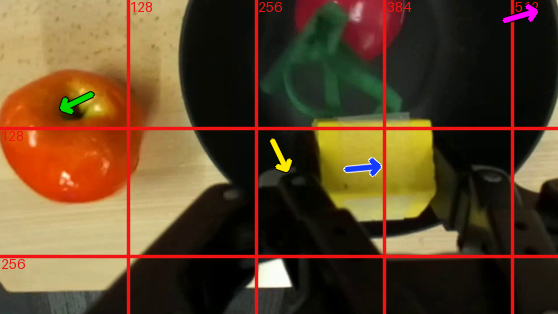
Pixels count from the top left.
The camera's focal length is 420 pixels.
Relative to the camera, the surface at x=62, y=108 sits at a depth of 254 mm.
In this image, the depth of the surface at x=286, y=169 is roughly 147 mm.
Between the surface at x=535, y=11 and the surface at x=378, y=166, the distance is 105 mm.
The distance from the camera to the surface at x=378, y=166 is 147 mm.
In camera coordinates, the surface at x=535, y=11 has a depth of 174 mm.
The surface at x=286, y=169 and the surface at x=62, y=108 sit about 171 mm from each other.
